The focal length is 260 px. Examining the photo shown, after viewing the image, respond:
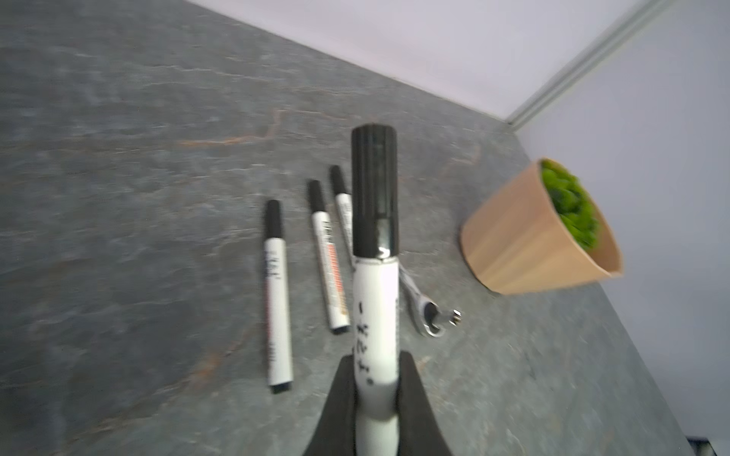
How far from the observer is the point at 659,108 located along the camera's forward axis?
510mm

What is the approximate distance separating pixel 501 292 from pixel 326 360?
23.8 cm

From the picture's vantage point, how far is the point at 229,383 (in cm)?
16.5

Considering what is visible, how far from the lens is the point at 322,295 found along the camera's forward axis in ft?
0.728

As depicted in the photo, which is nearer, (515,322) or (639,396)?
(515,322)

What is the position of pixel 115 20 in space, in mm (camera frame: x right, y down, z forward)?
(-231, -174, 234)

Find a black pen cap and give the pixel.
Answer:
[375, 189]

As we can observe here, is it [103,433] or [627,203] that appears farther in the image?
[627,203]

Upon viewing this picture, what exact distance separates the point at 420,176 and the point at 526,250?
164 mm

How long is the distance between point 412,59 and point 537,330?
0.457 metres

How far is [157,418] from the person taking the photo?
14.3 cm

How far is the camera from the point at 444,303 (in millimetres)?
288

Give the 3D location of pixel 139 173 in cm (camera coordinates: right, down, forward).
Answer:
(-17.0, -3.5, 19.1)

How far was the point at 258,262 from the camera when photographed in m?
0.207

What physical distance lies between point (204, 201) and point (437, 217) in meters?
0.268

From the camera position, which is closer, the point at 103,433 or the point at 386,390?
the point at 386,390

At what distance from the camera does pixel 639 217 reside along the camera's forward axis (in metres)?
0.518

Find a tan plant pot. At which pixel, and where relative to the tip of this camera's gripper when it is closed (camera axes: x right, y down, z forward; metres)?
[529,236], offset (0.162, -0.039, 0.162)

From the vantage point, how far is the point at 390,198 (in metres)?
0.065
